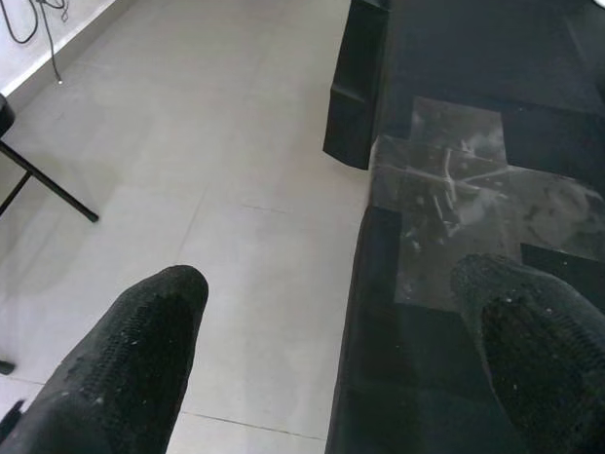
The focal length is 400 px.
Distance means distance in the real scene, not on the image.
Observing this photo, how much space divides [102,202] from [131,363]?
4.151 ft

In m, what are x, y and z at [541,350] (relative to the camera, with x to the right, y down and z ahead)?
(0.041, 0.021, 0.067)

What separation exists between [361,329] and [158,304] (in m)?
0.14

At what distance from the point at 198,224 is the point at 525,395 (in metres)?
1.15

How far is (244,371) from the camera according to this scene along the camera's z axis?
2.971 feet

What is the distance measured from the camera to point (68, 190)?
1.20 metres

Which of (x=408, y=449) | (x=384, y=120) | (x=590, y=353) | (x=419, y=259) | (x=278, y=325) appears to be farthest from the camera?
(x=278, y=325)

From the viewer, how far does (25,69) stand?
1.39 metres

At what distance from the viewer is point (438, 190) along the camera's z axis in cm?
26.1

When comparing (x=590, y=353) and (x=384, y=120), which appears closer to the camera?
(x=590, y=353)

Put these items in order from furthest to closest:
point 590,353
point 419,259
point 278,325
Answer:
point 278,325, point 419,259, point 590,353

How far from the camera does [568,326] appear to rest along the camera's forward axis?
6.5 cm

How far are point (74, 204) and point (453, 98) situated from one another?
1.07 metres

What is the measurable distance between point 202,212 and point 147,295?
3.783 feet

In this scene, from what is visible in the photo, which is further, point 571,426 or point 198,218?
point 198,218

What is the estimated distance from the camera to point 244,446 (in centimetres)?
79.7

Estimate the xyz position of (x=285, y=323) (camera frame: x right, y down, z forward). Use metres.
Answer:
(-0.042, 0.242, 0.989)

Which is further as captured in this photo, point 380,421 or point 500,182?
point 500,182

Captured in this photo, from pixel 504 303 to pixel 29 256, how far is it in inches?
48.97

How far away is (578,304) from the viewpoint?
6.9 cm

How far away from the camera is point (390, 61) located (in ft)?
1.17

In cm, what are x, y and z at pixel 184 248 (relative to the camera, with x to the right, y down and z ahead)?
(-33.2, 6.1, 111.4)

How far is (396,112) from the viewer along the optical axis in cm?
31.2
